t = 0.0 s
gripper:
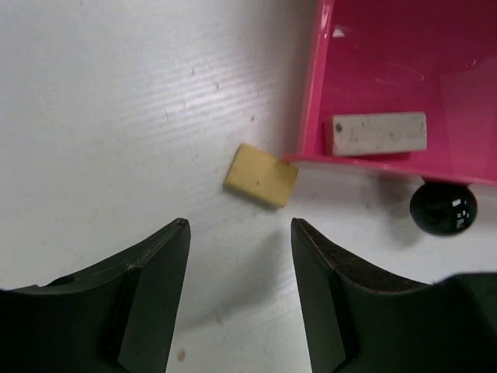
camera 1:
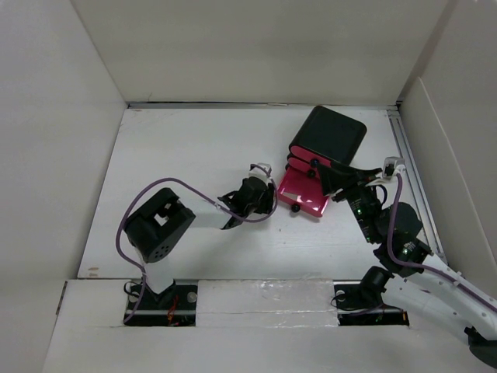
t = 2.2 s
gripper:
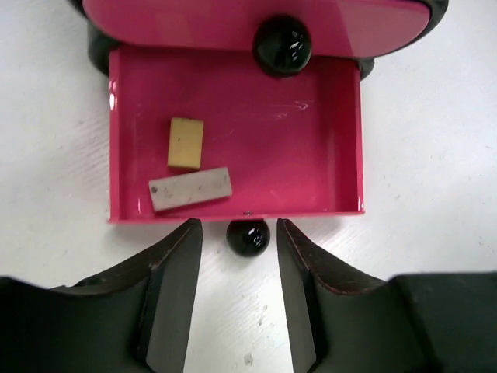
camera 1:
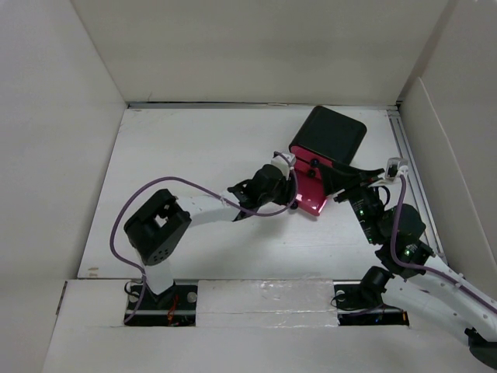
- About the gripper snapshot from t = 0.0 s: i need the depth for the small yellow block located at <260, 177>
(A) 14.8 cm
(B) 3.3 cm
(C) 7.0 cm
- A
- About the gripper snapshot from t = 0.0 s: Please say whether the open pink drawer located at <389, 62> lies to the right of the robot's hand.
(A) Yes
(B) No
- A
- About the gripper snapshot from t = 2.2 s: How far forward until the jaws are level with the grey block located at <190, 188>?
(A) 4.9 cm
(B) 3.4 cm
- A
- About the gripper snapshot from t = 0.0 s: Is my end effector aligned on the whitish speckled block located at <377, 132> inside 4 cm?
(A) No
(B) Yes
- A
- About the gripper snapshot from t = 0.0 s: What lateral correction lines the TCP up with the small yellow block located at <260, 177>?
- right by 1.1 cm
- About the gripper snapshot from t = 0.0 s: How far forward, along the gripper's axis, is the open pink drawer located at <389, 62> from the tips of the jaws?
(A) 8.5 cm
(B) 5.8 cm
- A
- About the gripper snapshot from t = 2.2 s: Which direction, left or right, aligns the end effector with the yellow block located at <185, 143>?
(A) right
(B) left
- B
